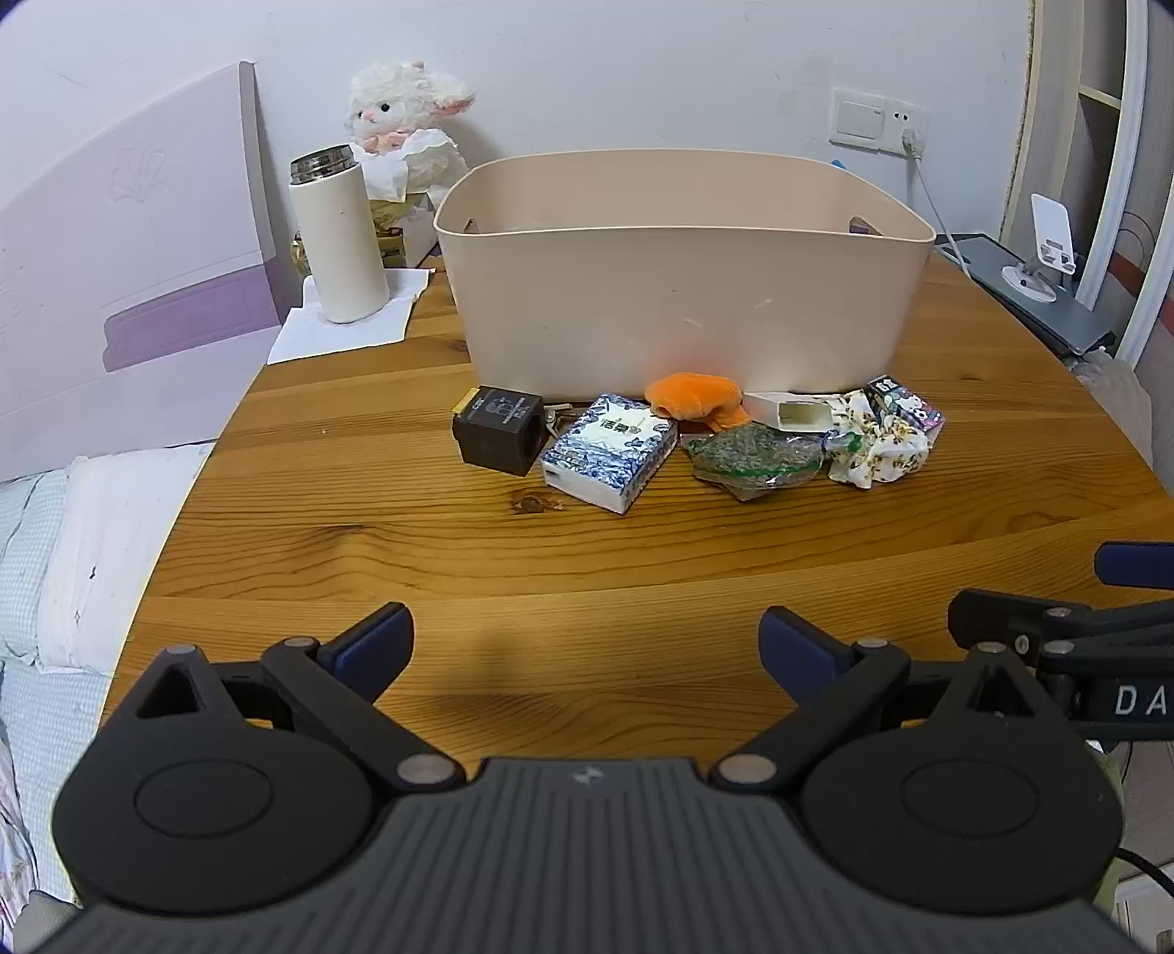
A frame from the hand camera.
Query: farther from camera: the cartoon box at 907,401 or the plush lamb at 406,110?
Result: the plush lamb
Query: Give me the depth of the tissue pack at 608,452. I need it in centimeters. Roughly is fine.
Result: 27 centimeters
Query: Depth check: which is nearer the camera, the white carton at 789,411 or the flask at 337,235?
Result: the white carton
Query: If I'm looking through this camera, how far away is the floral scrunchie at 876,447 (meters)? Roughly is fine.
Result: 0.26 meters
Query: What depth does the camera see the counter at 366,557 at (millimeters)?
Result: 260 millimeters
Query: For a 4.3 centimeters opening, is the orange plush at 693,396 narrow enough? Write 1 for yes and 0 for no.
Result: 1
